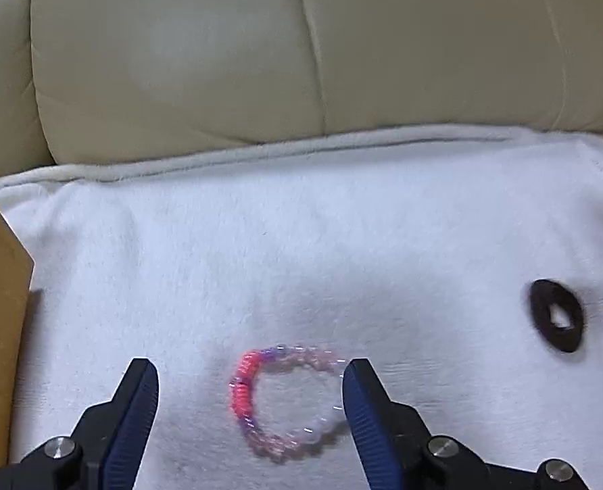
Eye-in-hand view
**Question:** If I'm looking through this camera, how far away is the surface at (x=165, y=402) in cm?
**Answer:** Roughly 16.7 centimetres from the viewpoint.

**Question:** If I'm looking through this camera, how far away is the surface at (x=61, y=405) in cm?
**Answer:** Roughly 16.2 centimetres from the viewpoint.

**Question:** If I'm looking through this camera, how far away is the surface at (x=284, y=74) in cm?
**Answer:** Roughly 29.9 centimetres from the viewpoint.

